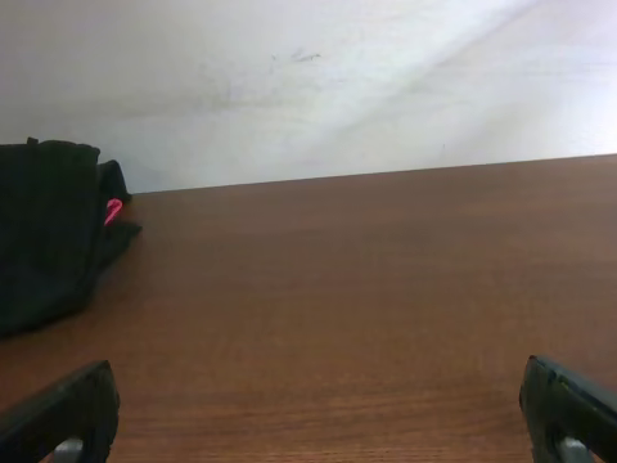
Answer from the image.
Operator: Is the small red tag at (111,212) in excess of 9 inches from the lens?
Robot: Yep
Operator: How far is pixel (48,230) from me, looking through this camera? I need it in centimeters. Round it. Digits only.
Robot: 40
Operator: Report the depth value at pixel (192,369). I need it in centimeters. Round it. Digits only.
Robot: 33
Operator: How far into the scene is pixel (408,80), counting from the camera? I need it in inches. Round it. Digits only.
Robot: 22
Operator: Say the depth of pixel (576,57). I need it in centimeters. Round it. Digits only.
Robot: 52
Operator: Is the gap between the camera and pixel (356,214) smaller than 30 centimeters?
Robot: Nope
